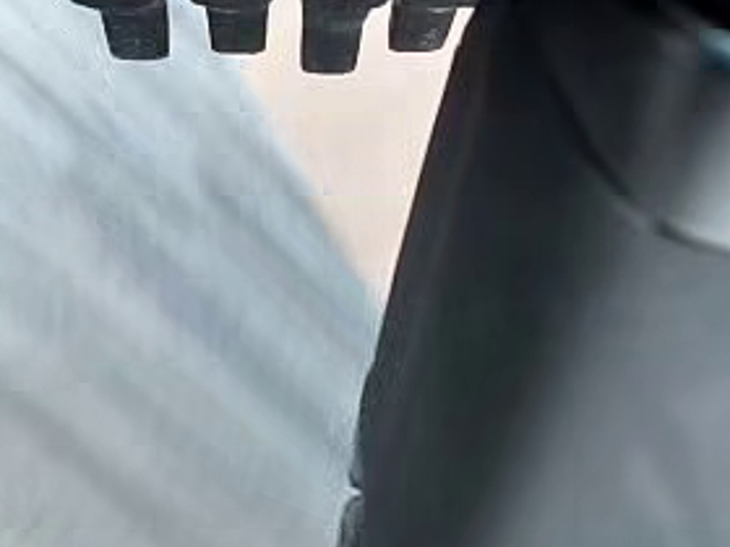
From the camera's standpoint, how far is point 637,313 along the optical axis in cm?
5.0

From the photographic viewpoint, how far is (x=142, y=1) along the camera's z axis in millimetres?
124

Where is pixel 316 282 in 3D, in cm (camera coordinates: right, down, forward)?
(-4.3, 0.7, 69.5)

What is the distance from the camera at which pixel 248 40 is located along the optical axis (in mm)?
157

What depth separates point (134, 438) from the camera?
60.9cm

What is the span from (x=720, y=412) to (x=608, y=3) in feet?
0.09

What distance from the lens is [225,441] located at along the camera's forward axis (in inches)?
25.53

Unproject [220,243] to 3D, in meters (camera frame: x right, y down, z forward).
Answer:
(-0.122, -0.026, 0.649)

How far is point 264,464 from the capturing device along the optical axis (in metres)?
0.67

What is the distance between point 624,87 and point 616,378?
0.73 inches

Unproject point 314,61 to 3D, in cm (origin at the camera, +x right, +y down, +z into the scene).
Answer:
(-1.1, -4.5, 15.9)

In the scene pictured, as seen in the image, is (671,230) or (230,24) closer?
(671,230)

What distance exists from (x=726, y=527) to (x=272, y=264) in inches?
24.61

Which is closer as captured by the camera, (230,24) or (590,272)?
(590,272)

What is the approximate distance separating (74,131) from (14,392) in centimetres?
20.4

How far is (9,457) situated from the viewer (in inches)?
22.15

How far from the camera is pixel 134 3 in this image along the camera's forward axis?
125mm

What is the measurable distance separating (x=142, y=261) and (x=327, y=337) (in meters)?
0.18

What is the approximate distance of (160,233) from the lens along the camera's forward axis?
62.2 centimetres
